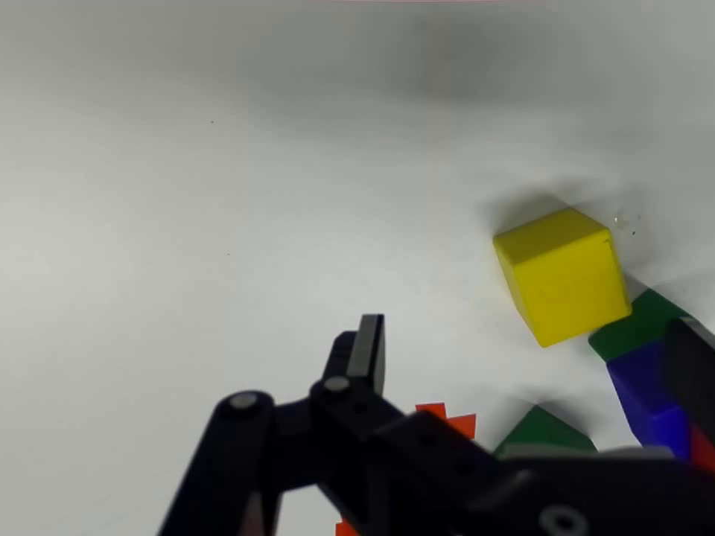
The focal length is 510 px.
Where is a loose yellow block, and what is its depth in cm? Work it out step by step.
Location: (572, 286)
Edges: (543, 218), (585, 332)
Apparent size = sqrt((585 - 543)**2 + (332 - 218)**2) = 121 px
True size ~ 6.5 cm
Distance from the camera = focal length * true size / apparent size = 510 * 6.5 / 121 = 27.4 cm
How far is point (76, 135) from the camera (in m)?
0.260
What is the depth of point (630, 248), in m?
0.299
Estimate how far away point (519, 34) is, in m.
0.259
